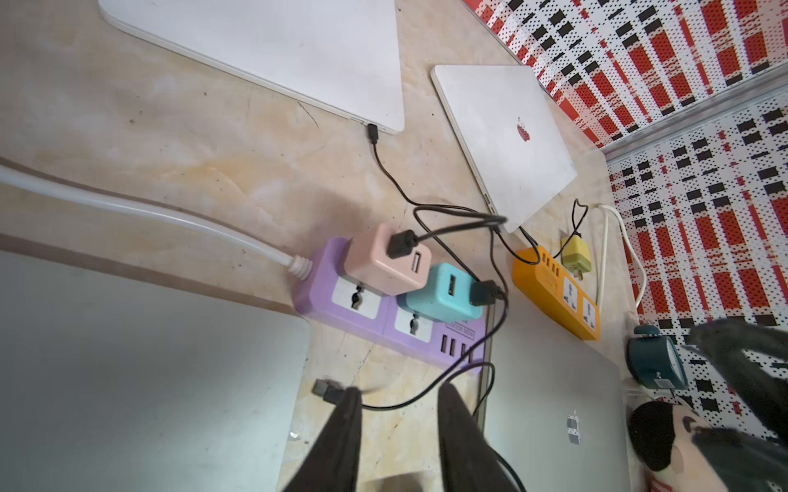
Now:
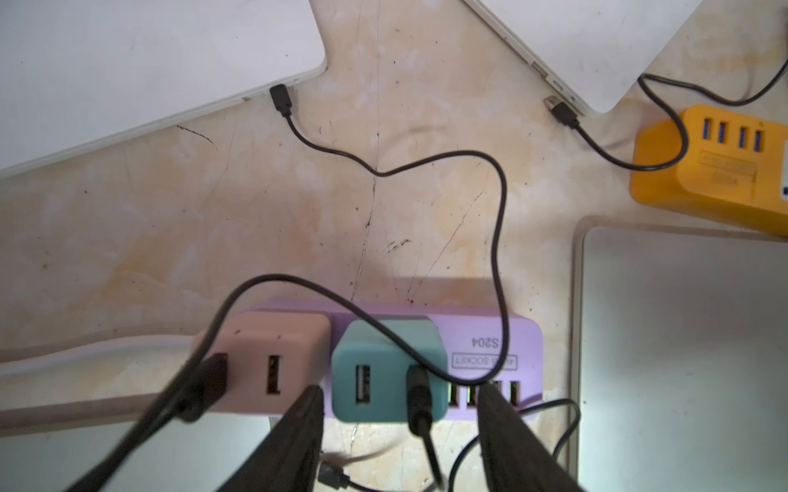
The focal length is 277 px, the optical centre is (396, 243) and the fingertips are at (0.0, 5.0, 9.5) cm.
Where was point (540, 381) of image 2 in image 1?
[482, 352]
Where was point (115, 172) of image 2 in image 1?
[238, 97]
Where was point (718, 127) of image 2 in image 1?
[546, 259]
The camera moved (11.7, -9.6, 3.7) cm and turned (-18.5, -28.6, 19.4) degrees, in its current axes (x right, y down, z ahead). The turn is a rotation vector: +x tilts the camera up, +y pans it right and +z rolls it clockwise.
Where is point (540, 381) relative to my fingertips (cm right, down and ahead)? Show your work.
Same point in image 1: (482, 352)
Lens distortion: small
Corrected for the turn = (482, 352) rotated by (18.5, 28.6, -19.4) degrees = (696, 206)
Parallax in y = 206 − 381 = -175 px
Pixels from centre = 206 − 243 = -37 px
Depth = (focal length × move down − pixels from centre × move ahead) ÷ parallax = (277 × (-9.6) − (-37) × 3.7) ÷ (-175) = (-2659.2 − (-136.9)) ÷ (-175) = -2522.3 ÷ (-175) = 14.4 cm
Right of the camera ≈ 7.5 cm
Down from the camera ≈ 6.7 cm
From the fingertips = (right, down, depth) − fingertips = (7.5, 6.7, 14.4) − (0.0, 5.0, 9.5) = (7.5, 1.7, 4.9) cm
Between the fingers? no
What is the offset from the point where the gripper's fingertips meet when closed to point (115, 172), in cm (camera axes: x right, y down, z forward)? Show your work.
Same point in image 1: (238, 97)
Lens distortion: small
Corrected for the turn = (238, 97) rotated by (18.5, 28.6, -19.4) degrees = (322, 46)
Parallax in x = 322 − 115 = 207 px
Pixels from centre = 322 − 396 = -74 px
Depth = (focal length × move right − pixels from centre × move ahead) ÷ parallax = (277 × 11.7 − (-74) × 3.7) ÷ 207 = (3240.9 − (-273.8)) ÷ 207 = 3514.7 ÷ 207 = 17.0 cm
Right of the camera ≈ -17.3 cm
Down from the camera ≈ -4.1 cm
From the fingertips = (right, down, depth) − fingertips = (-17.3, -4.1, 17.0) − (0.0, 5.0, 9.5) = (-17.3, -9.1, 7.5) cm
Between the fingers? no
